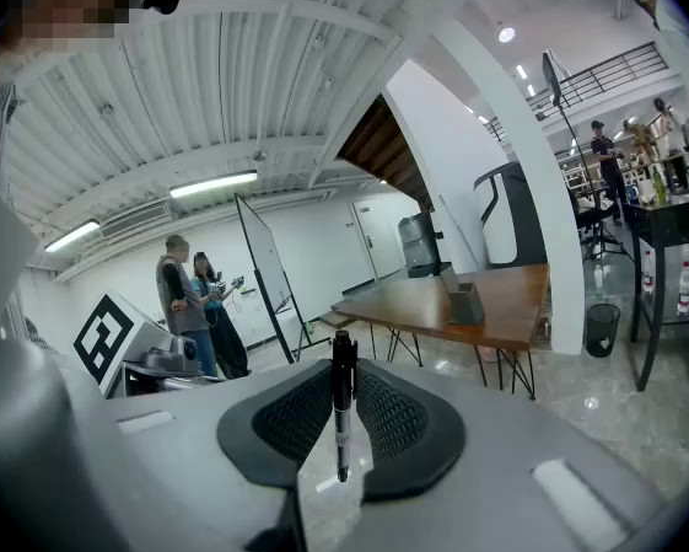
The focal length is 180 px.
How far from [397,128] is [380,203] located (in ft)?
7.979

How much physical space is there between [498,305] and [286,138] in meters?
2.795

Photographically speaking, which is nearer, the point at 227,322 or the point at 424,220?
the point at 227,322

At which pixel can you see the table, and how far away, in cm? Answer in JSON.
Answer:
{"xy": [511, 298], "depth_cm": 47.6}

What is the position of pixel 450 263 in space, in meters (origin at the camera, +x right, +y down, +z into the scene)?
(1.419, -0.153, 2.293)

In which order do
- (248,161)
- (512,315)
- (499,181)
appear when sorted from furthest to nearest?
(248,161), (499,181), (512,315)

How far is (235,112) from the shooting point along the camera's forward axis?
1.368 metres

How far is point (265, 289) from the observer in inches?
45.56

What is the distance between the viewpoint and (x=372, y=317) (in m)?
0.810

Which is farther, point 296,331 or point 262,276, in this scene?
point 296,331

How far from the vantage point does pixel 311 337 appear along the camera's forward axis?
2.954 m

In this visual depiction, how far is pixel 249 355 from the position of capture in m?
2.848

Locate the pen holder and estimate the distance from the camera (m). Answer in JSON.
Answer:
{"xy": [464, 305], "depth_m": 0.448}

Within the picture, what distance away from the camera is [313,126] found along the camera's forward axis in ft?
6.622

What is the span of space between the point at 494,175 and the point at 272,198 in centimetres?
327.6

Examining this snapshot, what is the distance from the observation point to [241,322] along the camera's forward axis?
3.095m

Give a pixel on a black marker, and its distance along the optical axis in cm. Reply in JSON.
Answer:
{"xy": [343, 396], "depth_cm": 10.1}

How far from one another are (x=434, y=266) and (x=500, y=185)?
1605 millimetres

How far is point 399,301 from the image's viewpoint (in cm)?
90.6

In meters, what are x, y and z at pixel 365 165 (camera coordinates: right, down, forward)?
(0.355, -1.879, 2.839)
